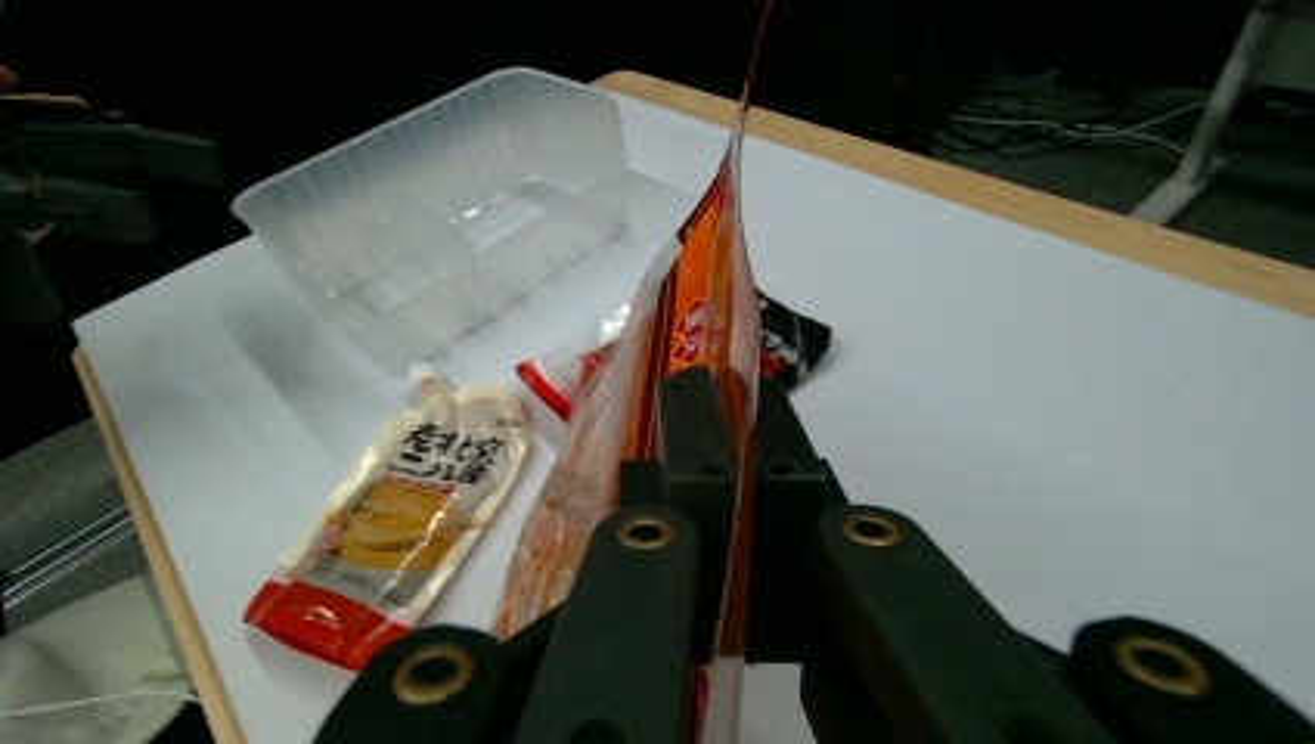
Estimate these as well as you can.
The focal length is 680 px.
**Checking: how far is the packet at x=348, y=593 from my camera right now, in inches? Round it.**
11 inches

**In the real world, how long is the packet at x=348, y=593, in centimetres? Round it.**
16 centimetres

